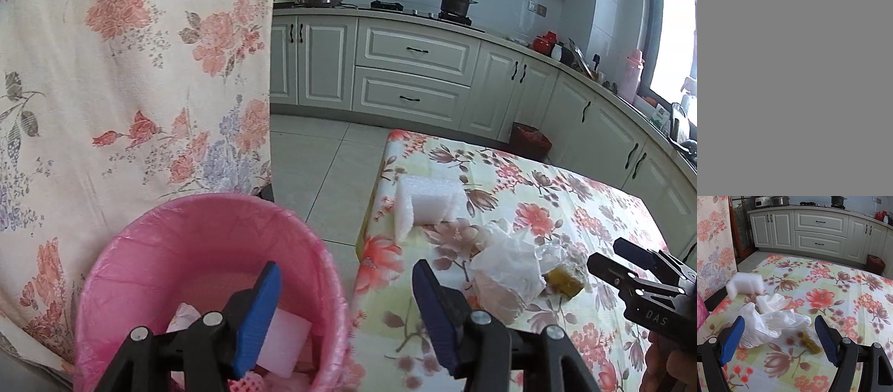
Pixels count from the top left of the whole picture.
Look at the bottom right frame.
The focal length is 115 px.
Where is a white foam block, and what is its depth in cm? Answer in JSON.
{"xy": [746, 284], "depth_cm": 28.8}
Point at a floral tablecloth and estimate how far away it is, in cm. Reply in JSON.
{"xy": [862, 314], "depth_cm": 22.2}
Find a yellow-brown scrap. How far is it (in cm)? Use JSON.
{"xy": [812, 343], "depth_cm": 17.6}
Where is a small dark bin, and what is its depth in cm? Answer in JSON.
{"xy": [875, 262], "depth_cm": 99.1}
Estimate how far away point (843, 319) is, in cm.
22.4
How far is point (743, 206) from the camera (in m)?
1.612
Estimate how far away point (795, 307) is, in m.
0.268
